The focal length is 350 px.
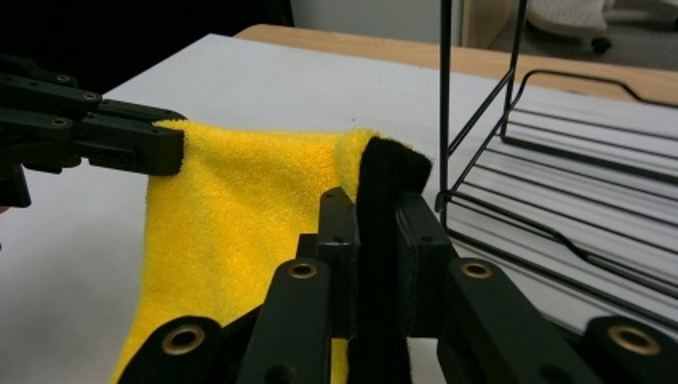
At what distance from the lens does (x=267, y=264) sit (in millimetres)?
141

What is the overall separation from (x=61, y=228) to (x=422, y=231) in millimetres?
356

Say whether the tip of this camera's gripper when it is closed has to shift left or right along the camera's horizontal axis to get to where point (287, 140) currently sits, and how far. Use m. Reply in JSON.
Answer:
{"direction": "left", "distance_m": 0.030}

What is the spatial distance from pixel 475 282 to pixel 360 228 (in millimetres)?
30

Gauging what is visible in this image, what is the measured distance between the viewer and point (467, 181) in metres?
0.262

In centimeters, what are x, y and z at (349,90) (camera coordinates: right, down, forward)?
(1.2, -11.3, 38.7)

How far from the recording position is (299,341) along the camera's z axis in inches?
2.00

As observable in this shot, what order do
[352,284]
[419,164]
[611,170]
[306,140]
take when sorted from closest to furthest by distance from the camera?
[352,284] < [419,164] < [306,140] < [611,170]

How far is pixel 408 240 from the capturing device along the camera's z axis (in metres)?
0.076

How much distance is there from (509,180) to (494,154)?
0.030 metres

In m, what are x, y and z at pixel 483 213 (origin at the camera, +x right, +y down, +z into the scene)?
(0.100, 0.015, 0.238)

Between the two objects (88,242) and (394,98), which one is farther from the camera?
(394,98)

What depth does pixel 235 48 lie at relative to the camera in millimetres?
540

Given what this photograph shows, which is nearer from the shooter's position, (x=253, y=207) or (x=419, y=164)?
(x=419, y=164)

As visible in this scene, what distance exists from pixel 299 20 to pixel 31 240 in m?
1.776

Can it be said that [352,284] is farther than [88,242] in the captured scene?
No

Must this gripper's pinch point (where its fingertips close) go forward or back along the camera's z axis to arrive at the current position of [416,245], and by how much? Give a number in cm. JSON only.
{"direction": "back", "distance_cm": 4.0}

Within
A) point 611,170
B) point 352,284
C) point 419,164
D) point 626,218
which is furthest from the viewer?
point 611,170

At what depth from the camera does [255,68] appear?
0.475 meters

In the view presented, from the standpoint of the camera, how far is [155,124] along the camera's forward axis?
16.6cm

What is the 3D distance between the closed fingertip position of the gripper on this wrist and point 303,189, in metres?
0.033

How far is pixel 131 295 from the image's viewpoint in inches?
9.60

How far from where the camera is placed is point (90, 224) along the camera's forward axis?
12.05 inches

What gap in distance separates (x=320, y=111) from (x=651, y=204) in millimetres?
280

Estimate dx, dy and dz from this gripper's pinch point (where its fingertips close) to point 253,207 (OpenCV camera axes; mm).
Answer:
(-47, 0, 43)

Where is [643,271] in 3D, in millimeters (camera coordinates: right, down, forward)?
(170, 44, 192)

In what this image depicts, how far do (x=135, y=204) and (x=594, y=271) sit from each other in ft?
1.157
